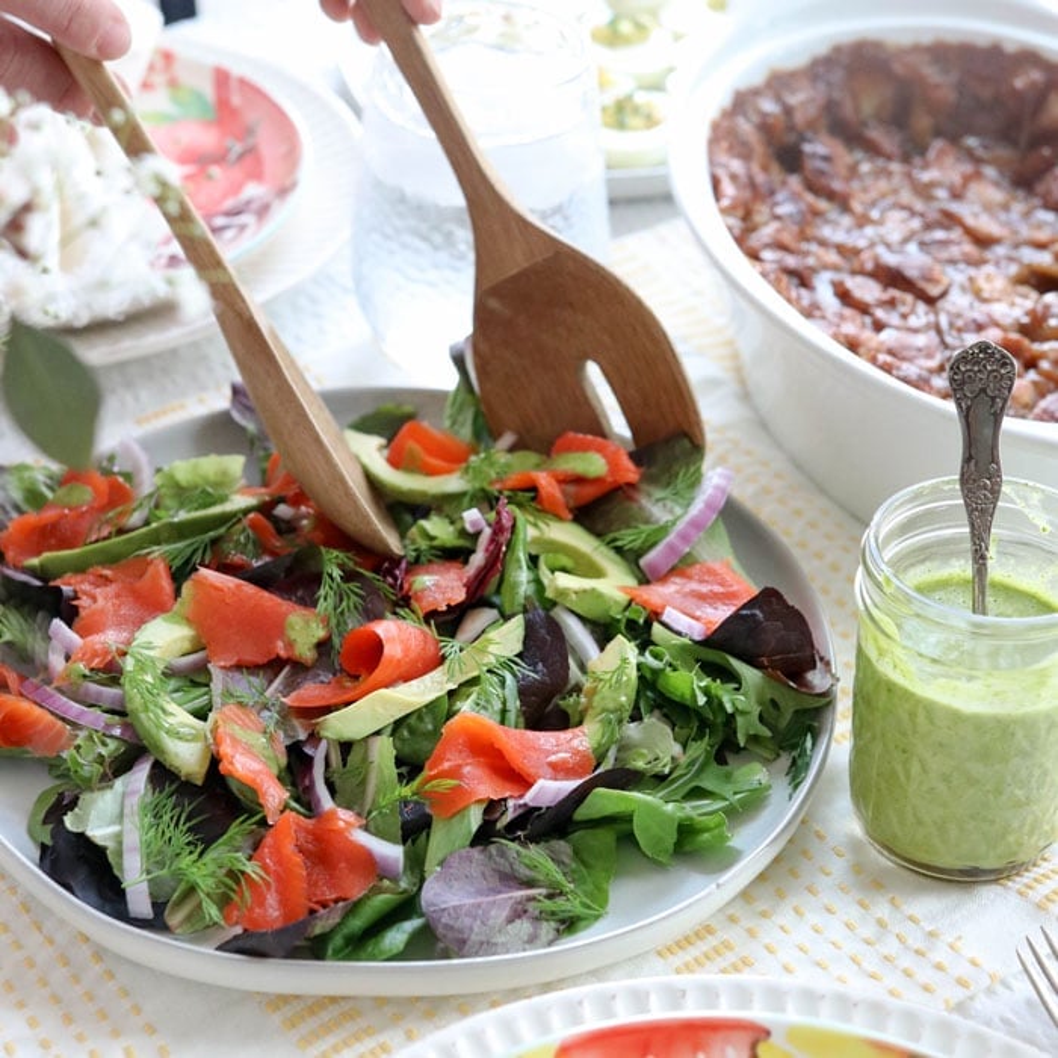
Estimate the real-world distance between the avocado slice at pixel [142, 538] and the ornate silver spoon at pixel [981, 445]. [cm] Round it. Estimated: 34 cm.
Which is the more distant of the red onion slice at pixel [135, 842] and the avocado slice at pixel [142, 538]? the avocado slice
How far does the floral patterned plate at pixel [222, 147] sit from the white dinner plate at pixel [284, 244]? [cm] Round it. Looks like 9 cm.
From the camera's point of view, is the white dinner plate at pixel [284, 244] more than 170 cm away? No.
What's the straight distance from the spot at pixel [1040, 83] over to the red onion slice at pixel [135, 842]? [cm] Round it. It comes to 60 cm.
Which is closest to the camera between the floral patterned plate at pixel [222, 147] and the ornate silver spoon at pixel [981, 445]? It's the ornate silver spoon.
